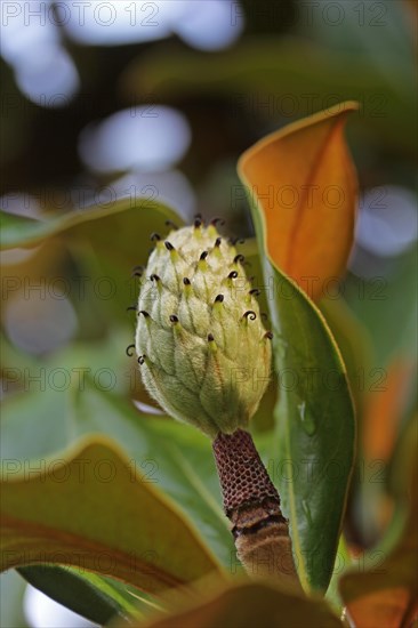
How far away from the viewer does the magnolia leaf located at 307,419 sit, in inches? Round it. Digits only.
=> 16
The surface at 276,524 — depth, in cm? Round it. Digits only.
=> 37
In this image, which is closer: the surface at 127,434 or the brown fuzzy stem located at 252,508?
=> brown fuzzy stem located at 252,508
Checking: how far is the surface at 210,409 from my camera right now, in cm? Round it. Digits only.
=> 38
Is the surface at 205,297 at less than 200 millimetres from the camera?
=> no
